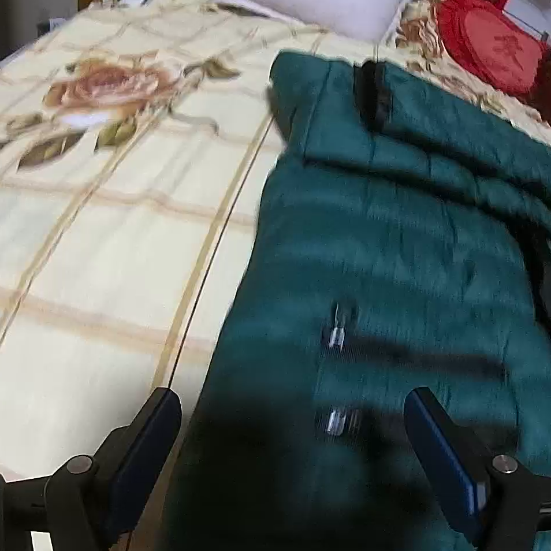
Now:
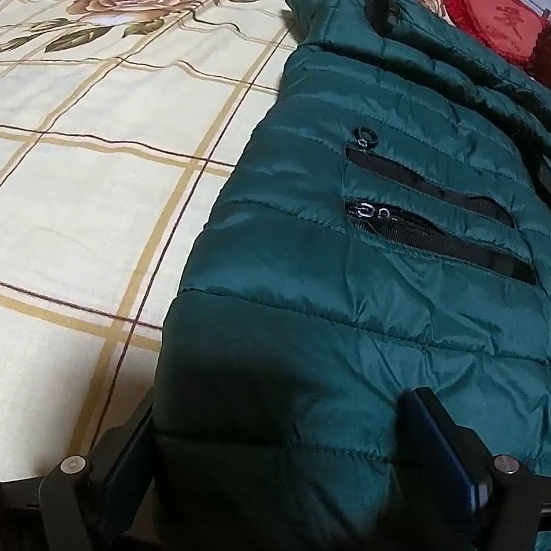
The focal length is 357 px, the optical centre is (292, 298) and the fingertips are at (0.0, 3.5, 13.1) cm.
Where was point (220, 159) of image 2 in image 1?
[195, 339]
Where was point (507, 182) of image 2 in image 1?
[504, 314]
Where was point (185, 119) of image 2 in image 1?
[157, 286]
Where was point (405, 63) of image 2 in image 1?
[398, 172]
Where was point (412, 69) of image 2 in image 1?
[405, 177]
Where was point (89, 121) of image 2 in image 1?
[64, 284]
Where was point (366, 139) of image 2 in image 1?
[344, 316]
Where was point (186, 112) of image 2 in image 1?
[157, 275]
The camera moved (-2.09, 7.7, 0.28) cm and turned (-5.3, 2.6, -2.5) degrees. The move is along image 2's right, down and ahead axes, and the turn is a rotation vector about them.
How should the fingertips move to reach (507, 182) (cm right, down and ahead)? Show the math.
In image 1: (504, 314)
Lens distortion: too large to triangulate
Depth ≈ 19.6 cm
Right of the camera ≈ 14.3 cm
Down from the camera ≈ -7.7 cm
Offset = (right, down, depth) - fingertips = (14.3, -7.7, 19.6) - (0.0, 3.5, 13.1) = (14.3, -11.2, 6.5) cm
Between the fingers? no
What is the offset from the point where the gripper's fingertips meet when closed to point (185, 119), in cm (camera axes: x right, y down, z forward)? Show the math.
In image 1: (157, 286)
Lens distortion: too large to triangulate
Depth ≈ 18.8 cm
Right of the camera ≈ -6.4 cm
Down from the camera ≈ -10.8 cm
Offset = (right, down, depth) - fingertips = (-6.4, -10.8, 18.8) - (0.0, 3.5, 13.1) = (-6.4, -14.3, 5.7) cm
Between the fingers? no
